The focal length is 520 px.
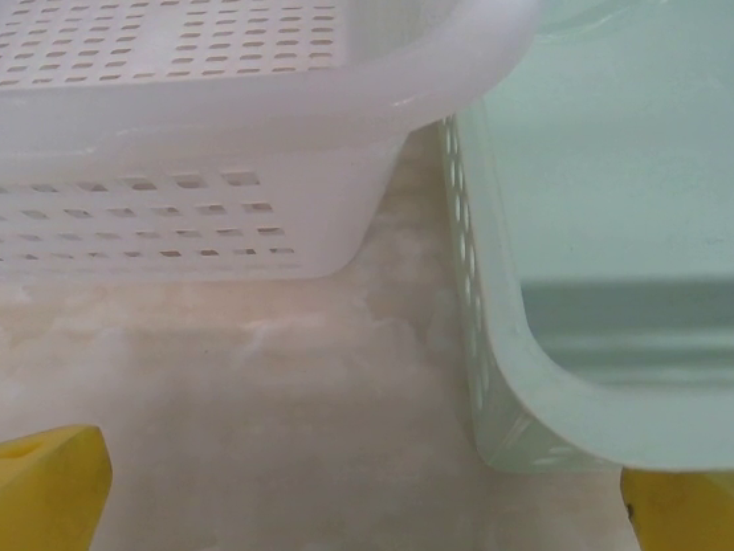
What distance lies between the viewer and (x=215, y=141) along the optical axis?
0.07m

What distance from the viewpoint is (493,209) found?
9.1cm

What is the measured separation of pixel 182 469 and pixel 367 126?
0.12 m

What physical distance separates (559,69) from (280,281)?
0.508ft

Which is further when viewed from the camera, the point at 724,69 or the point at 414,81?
the point at 724,69

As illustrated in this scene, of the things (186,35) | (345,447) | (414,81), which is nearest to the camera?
(414,81)

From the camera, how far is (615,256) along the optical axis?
17.6cm

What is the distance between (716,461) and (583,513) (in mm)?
79

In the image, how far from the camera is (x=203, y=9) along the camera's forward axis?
259 mm

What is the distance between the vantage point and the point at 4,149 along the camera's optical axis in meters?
0.07

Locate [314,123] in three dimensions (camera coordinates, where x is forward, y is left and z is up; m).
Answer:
(0.070, 0.007, 0.021)

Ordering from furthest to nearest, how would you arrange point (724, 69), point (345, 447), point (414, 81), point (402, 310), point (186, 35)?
point (186, 35)
point (724, 69)
point (402, 310)
point (345, 447)
point (414, 81)

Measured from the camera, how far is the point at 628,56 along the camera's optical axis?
23.0 cm

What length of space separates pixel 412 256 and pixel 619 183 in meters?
0.08

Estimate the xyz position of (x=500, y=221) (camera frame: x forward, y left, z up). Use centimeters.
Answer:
(8.9, -2.3, 0.9)

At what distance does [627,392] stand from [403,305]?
0.10 meters

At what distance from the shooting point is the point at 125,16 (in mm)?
258

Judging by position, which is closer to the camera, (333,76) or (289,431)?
(333,76)

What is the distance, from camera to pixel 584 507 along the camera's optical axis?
138 millimetres

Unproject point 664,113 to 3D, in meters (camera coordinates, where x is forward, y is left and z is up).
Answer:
(0.210, -0.121, 0.066)

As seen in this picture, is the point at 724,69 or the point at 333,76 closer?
the point at 333,76

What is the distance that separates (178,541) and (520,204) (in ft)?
0.50

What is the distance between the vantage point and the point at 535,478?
14.3 centimetres
